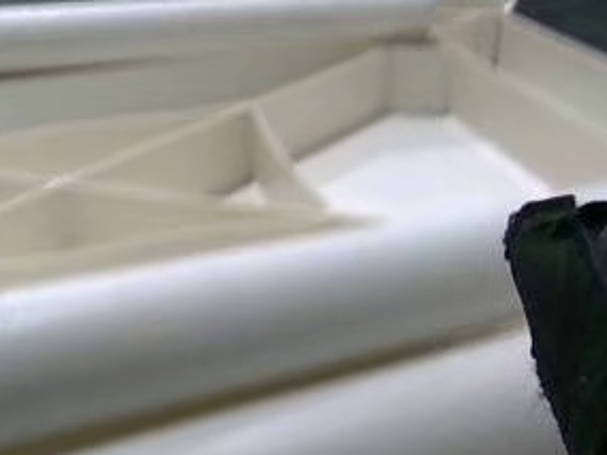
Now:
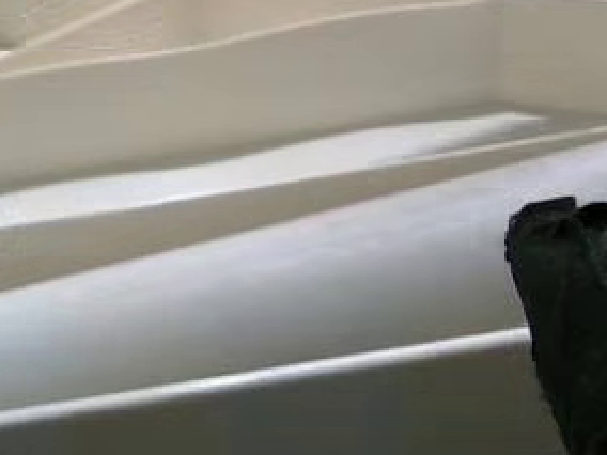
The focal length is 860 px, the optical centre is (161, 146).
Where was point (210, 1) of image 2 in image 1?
[82, 205]
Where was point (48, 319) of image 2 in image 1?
out of view
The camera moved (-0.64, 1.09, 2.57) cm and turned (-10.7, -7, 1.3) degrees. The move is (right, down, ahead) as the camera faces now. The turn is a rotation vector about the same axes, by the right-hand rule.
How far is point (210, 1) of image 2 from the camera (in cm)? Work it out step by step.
In image 1: (82, 205)
Lens distortion: small
Without the rotation = (82, 205) rotated by (10.7, 7, -1.3) degrees = (187, 44)
Parallax in y = 44 - 1 = 43 px
Pixels from centre = 44 - 146 = -102 px
Depth = (focal length * move down - pixels from centre * move ahead) / parallax = (860 * 1.09 - (-102) * 2.57) / 43 = (937.4 - (-262.14)) / 43 = 1199.54 / 43 = 27.9 cm
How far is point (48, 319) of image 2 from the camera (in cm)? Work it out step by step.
In image 1: out of view, so can't triangulate
Depth ≈ 14.1 cm
